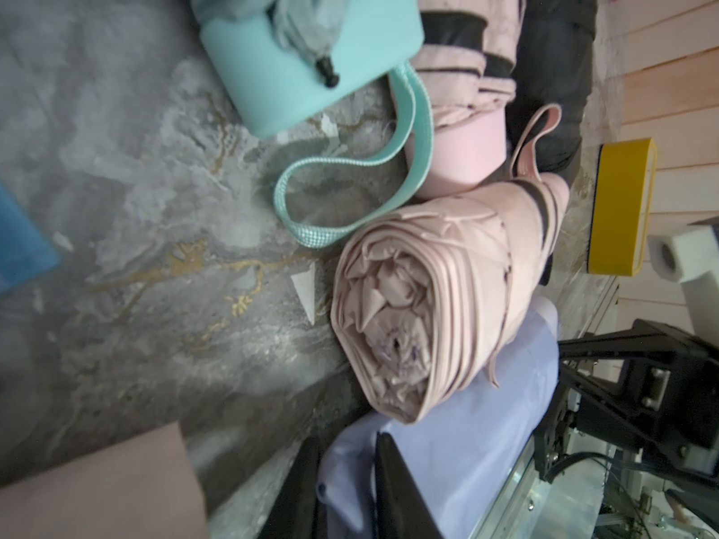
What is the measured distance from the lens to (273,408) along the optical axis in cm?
9.7

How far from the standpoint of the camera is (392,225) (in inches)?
3.21

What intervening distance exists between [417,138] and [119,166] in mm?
82

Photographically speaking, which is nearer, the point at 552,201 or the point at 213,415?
the point at 213,415

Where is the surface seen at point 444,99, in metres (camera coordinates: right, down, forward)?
(0.027, -0.051, 0.100)

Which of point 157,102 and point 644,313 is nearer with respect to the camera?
point 157,102

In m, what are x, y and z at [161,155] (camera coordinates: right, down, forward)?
(-0.047, -0.025, 0.070)

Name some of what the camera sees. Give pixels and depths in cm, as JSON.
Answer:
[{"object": "bare pink umbrella", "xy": [414, 317], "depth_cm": 8.3}]

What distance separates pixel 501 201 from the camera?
0.11m

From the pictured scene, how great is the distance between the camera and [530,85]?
0.16 m

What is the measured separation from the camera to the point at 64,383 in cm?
6.1

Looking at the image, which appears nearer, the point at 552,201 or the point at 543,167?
the point at 552,201

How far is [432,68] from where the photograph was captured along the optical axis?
0.10 metres

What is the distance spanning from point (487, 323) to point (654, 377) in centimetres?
21.6

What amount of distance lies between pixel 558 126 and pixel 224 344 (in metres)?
0.20

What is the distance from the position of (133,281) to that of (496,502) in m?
0.30

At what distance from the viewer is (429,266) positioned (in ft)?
0.24

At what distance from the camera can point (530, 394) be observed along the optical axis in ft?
0.51
